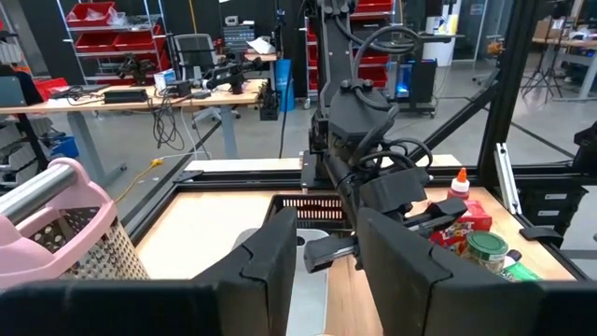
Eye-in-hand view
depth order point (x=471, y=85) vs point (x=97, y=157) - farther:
point (x=471, y=85)
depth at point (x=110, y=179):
268 cm
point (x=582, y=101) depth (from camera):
420 cm
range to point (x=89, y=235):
29 cm
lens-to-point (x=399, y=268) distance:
7 cm
